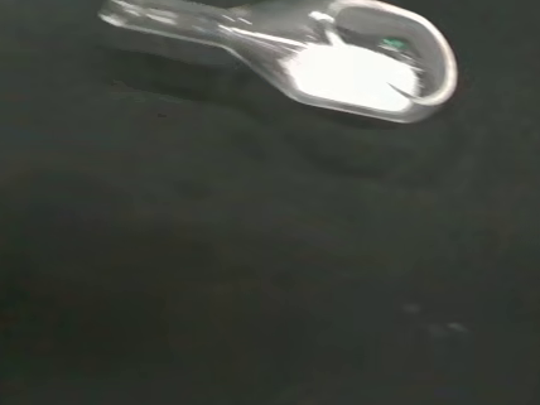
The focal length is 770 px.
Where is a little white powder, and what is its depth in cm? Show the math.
Pixel: (343, 72)
Edge pixels: (284, 61), (418, 89)
Size in the image = √((418 − 284)² + (89 − 61)²) = 137 px
Physical size ≈ 4.3 cm
Depth = focal length × physical size ÷ size in the image = 770 × 4.3 ÷ 137 = 24.2 cm
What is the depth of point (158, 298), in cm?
20.2
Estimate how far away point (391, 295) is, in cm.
21.8
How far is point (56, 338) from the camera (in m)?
0.191
